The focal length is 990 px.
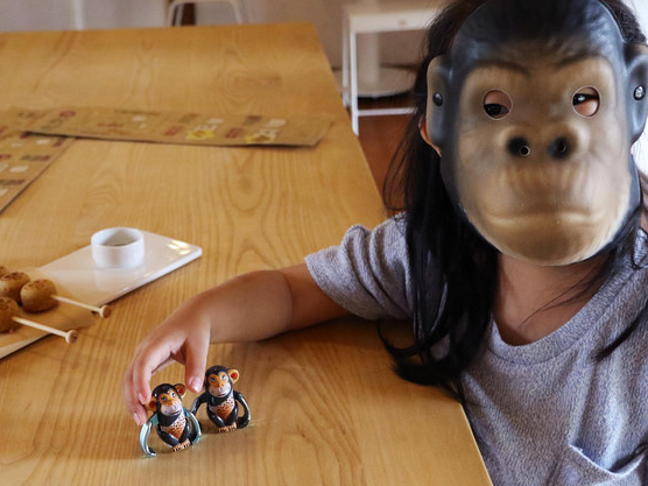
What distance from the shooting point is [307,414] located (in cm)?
94

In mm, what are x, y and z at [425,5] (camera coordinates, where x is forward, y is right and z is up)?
(3747, 382, 897)

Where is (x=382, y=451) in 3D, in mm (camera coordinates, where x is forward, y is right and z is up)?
(883, 51, -184)

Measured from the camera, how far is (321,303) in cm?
108

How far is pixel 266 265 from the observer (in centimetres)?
122

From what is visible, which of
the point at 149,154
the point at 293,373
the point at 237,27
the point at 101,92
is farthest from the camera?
the point at 237,27

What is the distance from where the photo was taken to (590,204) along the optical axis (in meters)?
0.79

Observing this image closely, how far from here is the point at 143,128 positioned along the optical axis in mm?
1745

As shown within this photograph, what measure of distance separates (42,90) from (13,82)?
0.34 ft

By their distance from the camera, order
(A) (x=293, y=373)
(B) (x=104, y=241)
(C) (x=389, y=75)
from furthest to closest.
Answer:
(C) (x=389, y=75), (B) (x=104, y=241), (A) (x=293, y=373)

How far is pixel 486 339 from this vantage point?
3.25 feet

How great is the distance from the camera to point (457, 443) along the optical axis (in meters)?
0.90

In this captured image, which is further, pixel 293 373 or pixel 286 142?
pixel 286 142

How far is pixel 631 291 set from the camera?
36.3 inches

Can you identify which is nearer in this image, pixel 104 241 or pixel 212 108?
pixel 104 241

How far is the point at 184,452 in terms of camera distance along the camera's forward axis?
34.6 inches

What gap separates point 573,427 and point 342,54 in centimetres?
381

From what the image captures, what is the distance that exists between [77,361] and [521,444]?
1.49 feet

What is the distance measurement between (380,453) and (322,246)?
435mm

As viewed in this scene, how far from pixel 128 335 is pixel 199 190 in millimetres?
444

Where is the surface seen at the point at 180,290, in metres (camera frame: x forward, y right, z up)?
(1.17, -0.17, -0.06)

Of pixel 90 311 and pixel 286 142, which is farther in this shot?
pixel 286 142

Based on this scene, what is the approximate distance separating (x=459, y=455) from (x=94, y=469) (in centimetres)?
32
